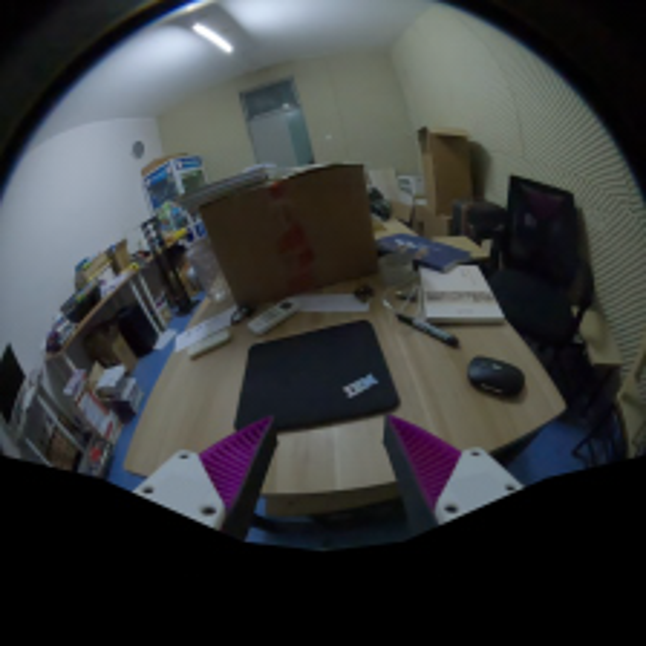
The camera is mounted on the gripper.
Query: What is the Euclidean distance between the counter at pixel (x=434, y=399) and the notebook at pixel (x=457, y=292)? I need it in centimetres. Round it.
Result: About 28 cm.
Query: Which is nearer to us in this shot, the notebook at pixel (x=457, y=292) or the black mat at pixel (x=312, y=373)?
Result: The black mat.
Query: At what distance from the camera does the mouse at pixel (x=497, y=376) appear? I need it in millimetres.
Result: About 298 mm.
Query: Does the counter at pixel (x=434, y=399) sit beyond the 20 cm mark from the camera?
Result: Yes.
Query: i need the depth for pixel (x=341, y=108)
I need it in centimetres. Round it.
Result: About 258 cm.
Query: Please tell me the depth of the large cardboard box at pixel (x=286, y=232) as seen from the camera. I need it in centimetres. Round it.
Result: About 58 cm.
